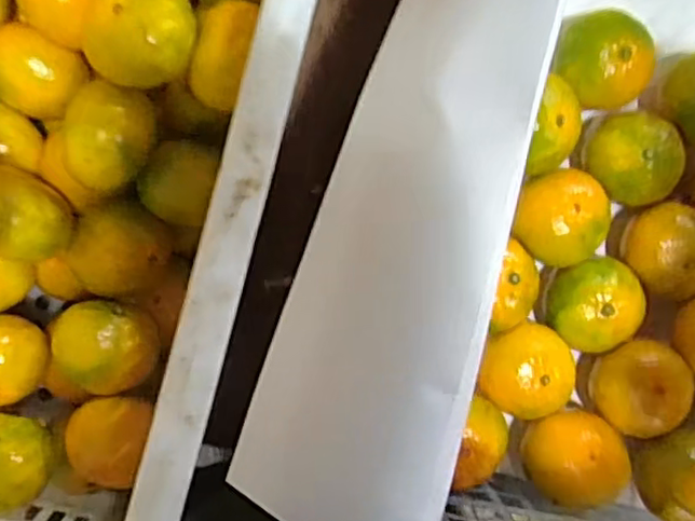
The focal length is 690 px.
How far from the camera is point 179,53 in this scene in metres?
0.380

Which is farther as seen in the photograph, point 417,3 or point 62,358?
point 62,358

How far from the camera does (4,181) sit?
15.77 inches

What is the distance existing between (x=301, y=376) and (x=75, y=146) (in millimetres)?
190

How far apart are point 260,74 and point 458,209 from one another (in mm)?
107

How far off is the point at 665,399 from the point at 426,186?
0.898 feet

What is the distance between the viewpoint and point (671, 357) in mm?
499

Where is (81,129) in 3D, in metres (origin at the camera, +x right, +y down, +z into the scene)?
(-0.153, -0.075, 0.395)

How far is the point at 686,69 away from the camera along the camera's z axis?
1.612ft

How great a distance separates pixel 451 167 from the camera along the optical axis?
312 millimetres

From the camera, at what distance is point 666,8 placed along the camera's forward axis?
522 millimetres

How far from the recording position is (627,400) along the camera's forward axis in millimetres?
489

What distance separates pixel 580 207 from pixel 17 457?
0.398 metres

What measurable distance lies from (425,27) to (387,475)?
0.720 ft

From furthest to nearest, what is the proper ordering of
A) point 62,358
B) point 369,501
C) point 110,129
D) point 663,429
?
1. point 663,429
2. point 62,358
3. point 110,129
4. point 369,501

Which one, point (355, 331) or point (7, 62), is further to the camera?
point (7, 62)

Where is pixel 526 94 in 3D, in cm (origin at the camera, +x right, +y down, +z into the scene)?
(7.6, -7.1, 29.6)

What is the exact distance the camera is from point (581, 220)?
18.44 inches

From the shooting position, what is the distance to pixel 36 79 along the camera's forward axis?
422mm

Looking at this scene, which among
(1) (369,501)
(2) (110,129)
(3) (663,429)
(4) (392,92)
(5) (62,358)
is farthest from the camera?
(3) (663,429)

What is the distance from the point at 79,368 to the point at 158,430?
8.69 inches

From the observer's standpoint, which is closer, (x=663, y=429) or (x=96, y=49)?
(x=96, y=49)

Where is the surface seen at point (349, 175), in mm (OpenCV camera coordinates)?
(1, -45, 363)
